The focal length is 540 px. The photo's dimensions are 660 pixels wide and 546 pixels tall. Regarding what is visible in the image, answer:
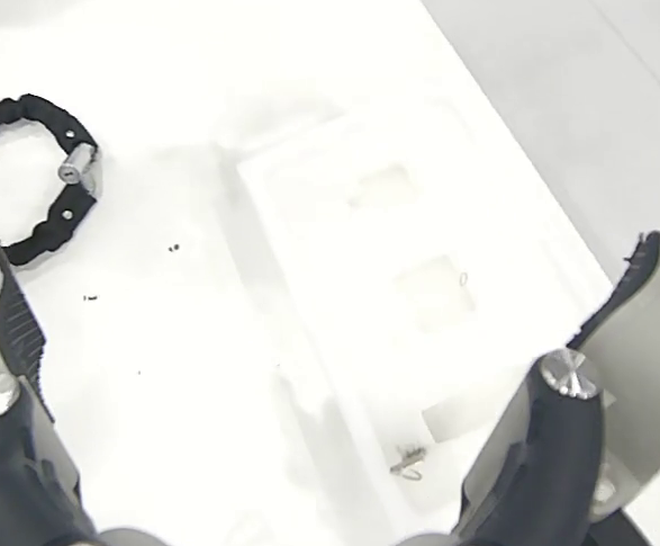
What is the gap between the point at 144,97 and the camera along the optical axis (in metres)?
0.500

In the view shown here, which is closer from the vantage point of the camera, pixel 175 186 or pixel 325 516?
pixel 325 516

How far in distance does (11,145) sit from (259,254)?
273 millimetres

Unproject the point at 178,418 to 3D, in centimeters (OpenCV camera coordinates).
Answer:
(-11.9, 11.3, 42.0)

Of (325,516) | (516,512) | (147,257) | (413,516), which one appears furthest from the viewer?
(147,257)

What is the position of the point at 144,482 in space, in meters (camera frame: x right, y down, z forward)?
(-0.140, 0.158, 0.409)

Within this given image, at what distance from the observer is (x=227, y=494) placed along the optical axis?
0.404 metres

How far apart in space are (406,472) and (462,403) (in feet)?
0.198

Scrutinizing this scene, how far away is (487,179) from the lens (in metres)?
0.425

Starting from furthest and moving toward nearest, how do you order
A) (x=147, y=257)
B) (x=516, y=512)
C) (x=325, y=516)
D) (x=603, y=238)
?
(x=603, y=238) > (x=147, y=257) > (x=325, y=516) > (x=516, y=512)

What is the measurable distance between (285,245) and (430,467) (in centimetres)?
18.7

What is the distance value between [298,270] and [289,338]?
0.058 metres

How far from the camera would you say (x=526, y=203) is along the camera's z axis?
417 millimetres

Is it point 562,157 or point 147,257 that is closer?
point 147,257

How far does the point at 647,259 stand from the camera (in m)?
0.094

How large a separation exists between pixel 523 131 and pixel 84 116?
2.968 feet

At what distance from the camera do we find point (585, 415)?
8.1cm

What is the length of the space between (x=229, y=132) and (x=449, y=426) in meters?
0.310

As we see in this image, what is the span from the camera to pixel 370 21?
19.96 inches

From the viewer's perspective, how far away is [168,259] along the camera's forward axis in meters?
0.455

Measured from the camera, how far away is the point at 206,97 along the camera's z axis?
1.629 ft

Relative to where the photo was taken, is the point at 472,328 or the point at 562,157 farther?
the point at 562,157

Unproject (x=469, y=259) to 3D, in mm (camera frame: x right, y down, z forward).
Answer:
(104, -9, 412)
